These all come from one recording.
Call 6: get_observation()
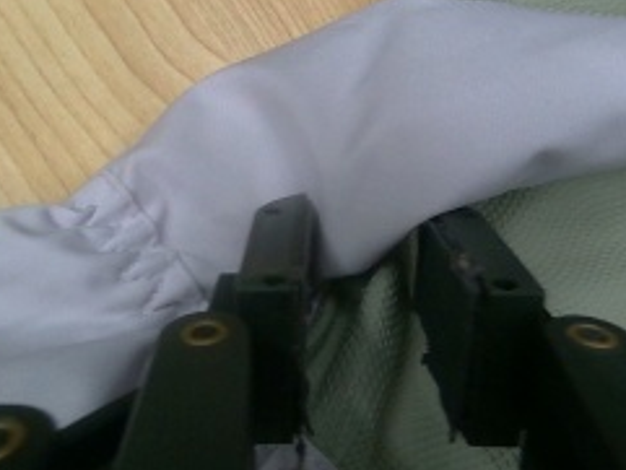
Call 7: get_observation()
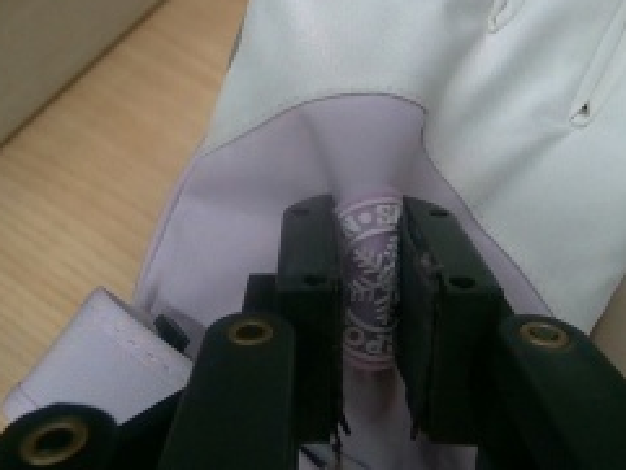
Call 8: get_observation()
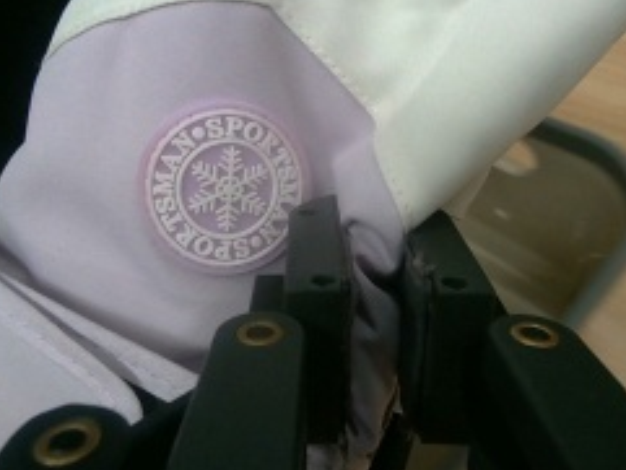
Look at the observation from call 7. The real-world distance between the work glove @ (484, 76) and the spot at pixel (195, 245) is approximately 72 mm.
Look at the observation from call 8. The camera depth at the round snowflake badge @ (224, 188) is 96 mm.
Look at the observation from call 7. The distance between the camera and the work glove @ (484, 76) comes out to 124 mm.
